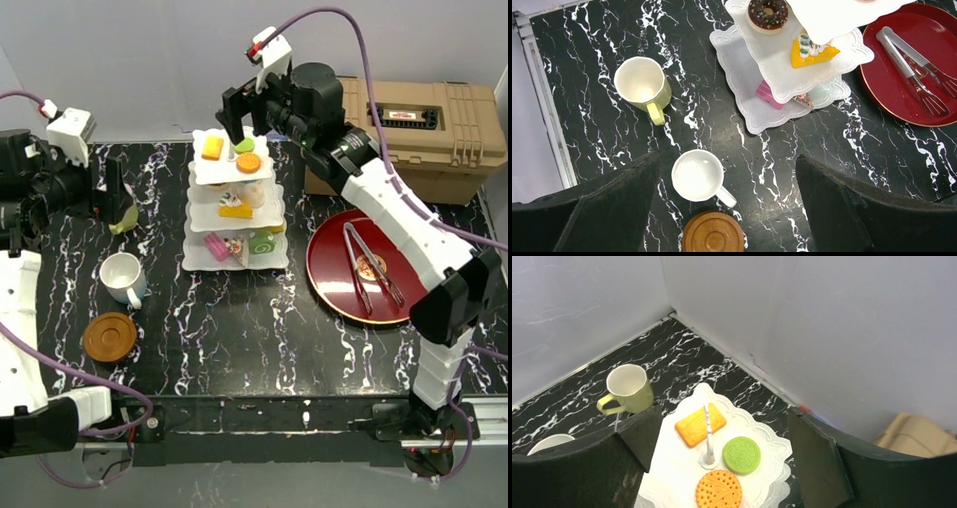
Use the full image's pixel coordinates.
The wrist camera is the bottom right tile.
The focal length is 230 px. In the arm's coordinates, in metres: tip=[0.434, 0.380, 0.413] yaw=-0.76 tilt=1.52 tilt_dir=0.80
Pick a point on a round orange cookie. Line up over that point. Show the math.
Round orange cookie: at (718, 490)
Where the gripper would land: (719, 469)
Offset right in the picture ~ -0.001 m
Offset up in the picture ~ -0.022 m
Picture right, in the arm's axes = (cos(yaw), sin(yaw)) = (cos(-0.76), sin(-0.76)) = (0.725, -0.689)
Picture up, in the arm's axes = (-sin(yaw), cos(yaw)) = (0.689, 0.725)
Move = offset right * picture right + offset up * picture up = -0.001 * (0.725, -0.689) + (-0.022) * (0.689, 0.725) = (-0.016, -0.015) m
New position = tip + move = (0.434, 0.380) + (-0.016, -0.015) = (0.418, 0.365) m
Distance to move = sqrt((-0.016)**2 + (-0.015)**2) = 0.022 m
Lined up before moving (within 0.02 m)? 0.022 >= 0.02, so no
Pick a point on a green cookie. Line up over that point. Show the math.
Green cookie: at (741, 454)
Where the gripper would land: (719, 469)
Offset right in the picture ~ 0.024 m
Offset up in the picture ~ 0.016 m
Picture right, in the arm's axes = (cos(yaw), sin(yaw)) = (cos(-0.76), sin(-0.76)) = (0.725, -0.689)
Picture up, in the arm's axes = (-sin(yaw), cos(yaw)) = (0.689, 0.725)
Move = offset right * picture right + offset up * picture up = 0.024 * (0.725, -0.689) + 0.016 * (0.689, 0.725) = (0.028, -0.005) m
New position = tip + move = (0.434, 0.380) + (0.028, -0.005) = (0.462, 0.375) m
Distance to move = sqrt(0.028**2 + (-0.005)**2) = 0.028 m
Lined up before moving (within 0.02 m)? 0.028 >= 0.02, so no
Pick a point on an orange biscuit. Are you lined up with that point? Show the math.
Orange biscuit: at (700, 425)
Where the gripper would land: (719, 469)
Offset right in the picture ~ -0.026 m
Offset up in the picture ~ 0.052 m
Picture right, in the arm's axes = (cos(yaw), sin(yaw)) = (cos(-0.76), sin(-0.76)) = (0.725, -0.689)
Picture up, in the arm's axes = (-sin(yaw), cos(yaw)) = (0.689, 0.725)
Move = offset right * picture right + offset up * picture up = -0.026 * (0.725, -0.689) + 0.052 * (0.689, 0.725) = (0.017, 0.056) m
New position = tip + move = (0.434, 0.380) + (0.017, 0.056) = (0.451, 0.436) m
Distance to move = sqrt(0.017**2 + 0.056**2) = 0.059 m
Lined up (within 0.02 m)? 0.059 >= 0.02, so no
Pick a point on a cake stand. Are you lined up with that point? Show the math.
Cake stand: at (669, 476)
Where the gripper would land: (719, 469)
Offset right in the picture ~ -0.055 m
Offset up in the picture ~ -0.006 m
Picture right, in the arm's axes = (cos(yaw), sin(yaw)) = (cos(-0.76), sin(-0.76)) = (0.725, -0.689)
Picture up, in the arm's axes = (-sin(yaw), cos(yaw)) = (0.689, 0.725)
Move = offset right * picture right + offset up * picture up = -0.055 * (0.725, -0.689) + (-0.006) * (0.689, 0.725) = (-0.044, 0.034) m
New position = tip + move = (0.434, 0.380) + (-0.044, 0.034) = (0.390, 0.414) m
Distance to move = sqrt((-0.044)**2 + 0.034**2) = 0.056 m
Lined up (within 0.02 m)? 0.056 >= 0.02, so no
